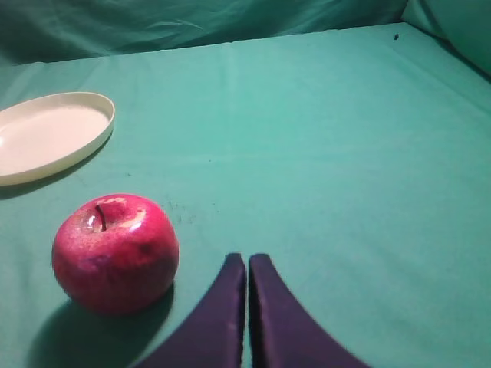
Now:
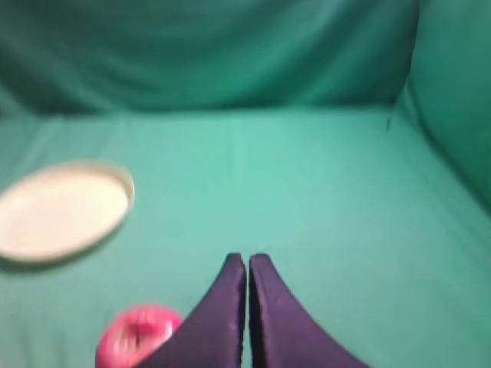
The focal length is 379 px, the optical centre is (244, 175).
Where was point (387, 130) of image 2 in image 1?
[397, 43]
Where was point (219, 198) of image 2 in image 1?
[210, 115]
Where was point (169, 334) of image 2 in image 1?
[142, 213]
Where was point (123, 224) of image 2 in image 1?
[103, 144]
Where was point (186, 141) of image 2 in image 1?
[175, 71]
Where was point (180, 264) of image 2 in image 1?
[166, 175]
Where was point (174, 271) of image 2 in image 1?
[159, 180]
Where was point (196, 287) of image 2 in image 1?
[183, 193]
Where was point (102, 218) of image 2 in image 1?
[81, 140]
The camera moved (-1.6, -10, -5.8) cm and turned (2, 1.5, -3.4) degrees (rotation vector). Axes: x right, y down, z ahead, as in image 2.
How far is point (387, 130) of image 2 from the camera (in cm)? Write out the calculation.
Match in image 1: (397, 43)
Lens distortion: small
Without the rotation = (397, 43) rotated by (-2, -1.5, 3.4) degrees = (391, 68)
Shift in y = 68 - 130 = -62 px
Pixels from centre = 68 - 175 = -107 px
Depth = (focal length * move down - pixels from centre * move ahead) / shift = (379 * (-10) - (-107) * (-5.8)) / (-62) = (-3790 - 620.6) / (-62) = -4410.6 / (-62) = 71.1 cm
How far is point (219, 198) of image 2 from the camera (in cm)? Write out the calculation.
Match in image 1: (210, 115)
Lens distortion: small
Without the rotation = (210, 115) rotated by (-2, -1.5, 3.4) degrees = (203, 126)
Shift in y = 126 - 198 = -72 px
Pixels from centre = 126 - 175 = -49 px
Depth = (focal length * move down - pixels from centre * move ahead) / shift = (379 * (-10) - (-49) * (-5.8)) / (-72) = (-3790 - 284.2) / (-72) = -4074.2 / (-72) = 56.6 cm
